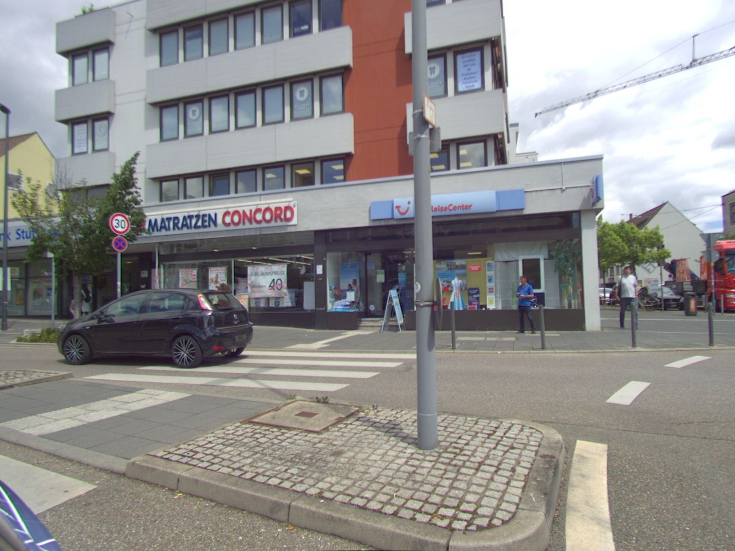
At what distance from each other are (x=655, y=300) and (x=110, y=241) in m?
26.2

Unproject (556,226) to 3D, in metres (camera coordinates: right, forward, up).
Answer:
(5.77, 13.86, 1.45)

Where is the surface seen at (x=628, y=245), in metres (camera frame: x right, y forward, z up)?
(14.53, 25.38, 1.60)

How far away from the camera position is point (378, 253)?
16511 mm

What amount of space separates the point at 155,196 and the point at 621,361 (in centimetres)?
2134

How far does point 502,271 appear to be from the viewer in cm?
1492

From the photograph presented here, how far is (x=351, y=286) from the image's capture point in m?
16.6

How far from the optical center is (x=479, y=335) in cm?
1317

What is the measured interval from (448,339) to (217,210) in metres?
10.0

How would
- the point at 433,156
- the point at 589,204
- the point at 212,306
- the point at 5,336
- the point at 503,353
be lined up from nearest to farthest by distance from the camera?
the point at 433,156 < the point at 503,353 < the point at 212,306 < the point at 589,204 < the point at 5,336

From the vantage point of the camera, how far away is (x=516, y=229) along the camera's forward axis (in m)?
14.3

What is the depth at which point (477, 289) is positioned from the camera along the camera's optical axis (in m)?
14.6

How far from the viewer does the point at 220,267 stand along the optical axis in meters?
21.1

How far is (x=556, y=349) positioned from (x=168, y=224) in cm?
1496

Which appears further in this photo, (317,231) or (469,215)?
(317,231)

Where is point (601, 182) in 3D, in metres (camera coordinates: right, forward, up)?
(6.42, 12.50, 2.49)

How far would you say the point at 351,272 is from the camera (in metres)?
16.6

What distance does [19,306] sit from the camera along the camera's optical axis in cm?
2381

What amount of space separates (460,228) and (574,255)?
12.0 ft

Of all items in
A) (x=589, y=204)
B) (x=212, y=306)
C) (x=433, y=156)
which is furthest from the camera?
(x=589, y=204)

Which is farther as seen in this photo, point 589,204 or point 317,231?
point 317,231

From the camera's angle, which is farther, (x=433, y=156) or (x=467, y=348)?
(x=467, y=348)

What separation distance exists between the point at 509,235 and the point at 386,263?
402 inches
